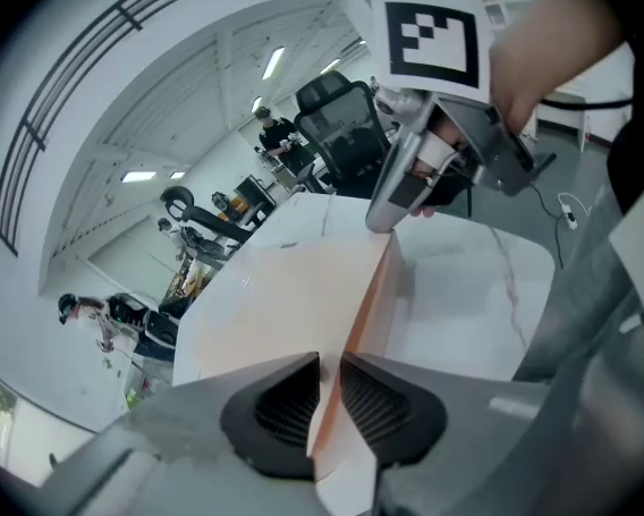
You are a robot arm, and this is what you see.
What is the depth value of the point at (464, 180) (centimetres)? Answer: 11.4
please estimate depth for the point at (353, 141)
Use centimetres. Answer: 96.5
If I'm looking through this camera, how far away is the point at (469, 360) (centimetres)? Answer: 11.1
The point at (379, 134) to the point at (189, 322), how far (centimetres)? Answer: 136.6
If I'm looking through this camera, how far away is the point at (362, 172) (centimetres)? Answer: 110.6
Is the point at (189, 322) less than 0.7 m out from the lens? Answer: yes
